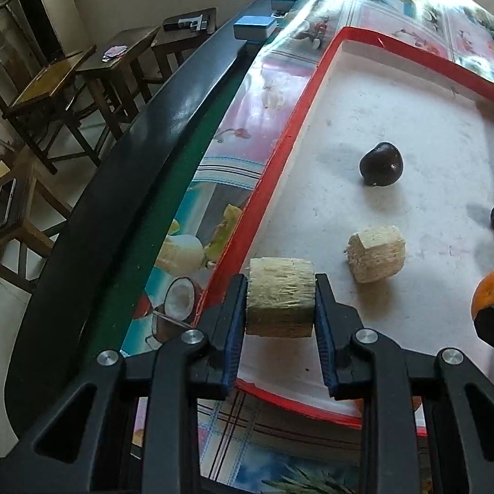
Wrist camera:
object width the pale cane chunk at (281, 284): 2.5 centimeters.
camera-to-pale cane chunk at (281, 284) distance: 10.7 centimeters.
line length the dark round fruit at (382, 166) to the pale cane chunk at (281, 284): 10.3 centimeters.
